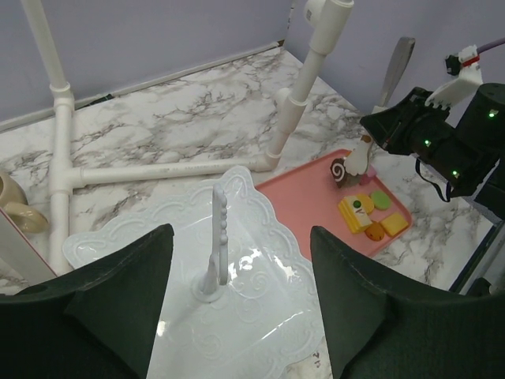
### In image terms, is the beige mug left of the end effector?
yes

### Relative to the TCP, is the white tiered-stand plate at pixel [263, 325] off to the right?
yes

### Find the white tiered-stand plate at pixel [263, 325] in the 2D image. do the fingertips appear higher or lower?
higher

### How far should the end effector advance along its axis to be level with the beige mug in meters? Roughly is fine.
0.15

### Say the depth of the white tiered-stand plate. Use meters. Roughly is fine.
0.21

